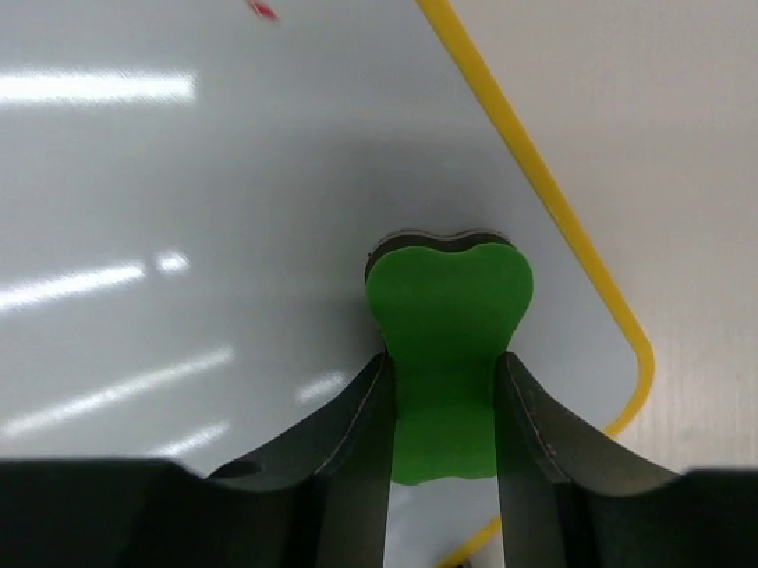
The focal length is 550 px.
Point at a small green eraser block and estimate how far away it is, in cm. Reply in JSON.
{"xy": [447, 306], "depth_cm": 14.0}
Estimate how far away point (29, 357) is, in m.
0.182
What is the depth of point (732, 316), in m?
0.213
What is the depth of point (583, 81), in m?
0.220
